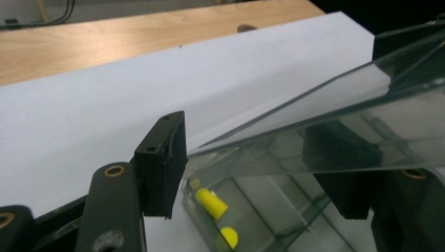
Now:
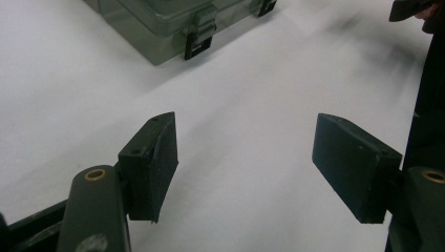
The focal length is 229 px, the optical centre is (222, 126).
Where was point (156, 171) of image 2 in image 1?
on the gripper
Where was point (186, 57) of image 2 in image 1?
out of view
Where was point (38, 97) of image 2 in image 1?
out of view
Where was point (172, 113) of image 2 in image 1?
on the gripper
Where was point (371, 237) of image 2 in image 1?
out of view
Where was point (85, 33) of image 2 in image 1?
out of view
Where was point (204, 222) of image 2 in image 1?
out of view
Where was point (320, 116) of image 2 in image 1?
on the gripper
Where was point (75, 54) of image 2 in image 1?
out of view
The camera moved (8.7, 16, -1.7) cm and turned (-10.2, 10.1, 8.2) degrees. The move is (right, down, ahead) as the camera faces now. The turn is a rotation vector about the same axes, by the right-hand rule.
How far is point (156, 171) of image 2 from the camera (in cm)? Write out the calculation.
Same point in image 1: it moves with the camera, so can't triangulate
Depth by eye ~ 7.7 cm
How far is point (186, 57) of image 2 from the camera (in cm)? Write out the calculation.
Same point in image 1: out of view, so can't triangulate
Depth by eye ~ 18.1 cm
